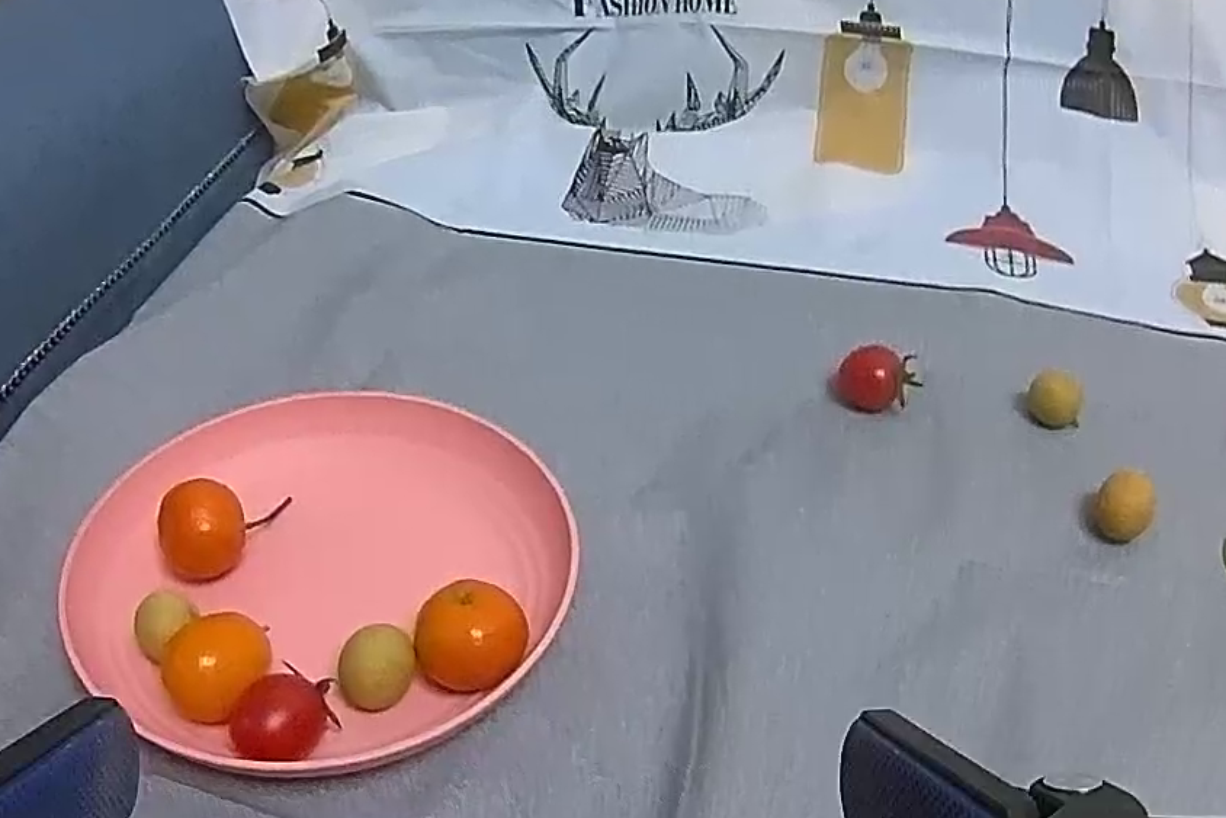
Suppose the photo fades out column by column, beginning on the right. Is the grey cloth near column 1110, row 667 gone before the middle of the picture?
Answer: yes
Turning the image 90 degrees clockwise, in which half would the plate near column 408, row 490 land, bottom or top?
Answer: top
